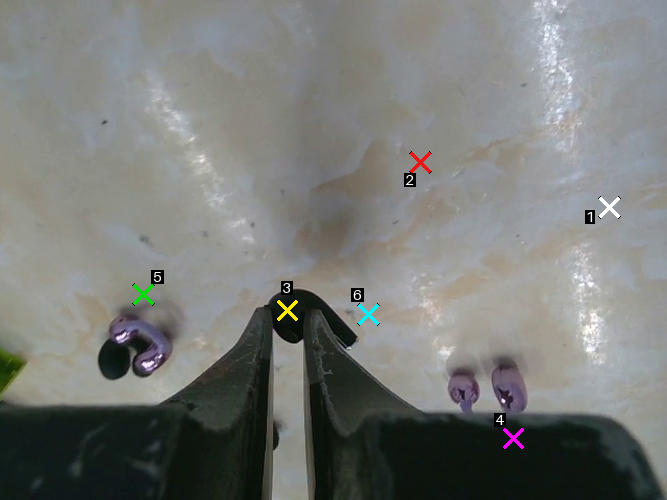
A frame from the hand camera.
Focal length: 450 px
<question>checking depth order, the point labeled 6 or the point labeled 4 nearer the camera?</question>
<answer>point labeled 4</answer>
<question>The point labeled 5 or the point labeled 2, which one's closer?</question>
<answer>point labeled 2</answer>
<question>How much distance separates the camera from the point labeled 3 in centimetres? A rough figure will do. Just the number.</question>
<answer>14</answer>
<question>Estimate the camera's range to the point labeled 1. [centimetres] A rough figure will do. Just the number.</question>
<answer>14</answer>
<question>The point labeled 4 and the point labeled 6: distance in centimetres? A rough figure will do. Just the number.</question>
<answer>15</answer>
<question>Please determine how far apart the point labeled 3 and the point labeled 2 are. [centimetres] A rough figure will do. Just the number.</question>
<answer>6</answer>
